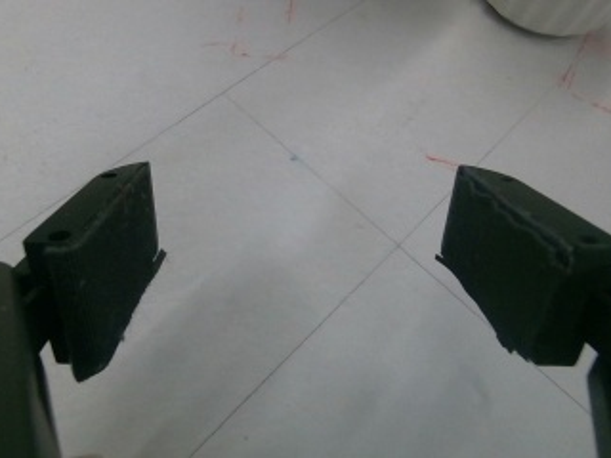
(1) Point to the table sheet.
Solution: 327,124
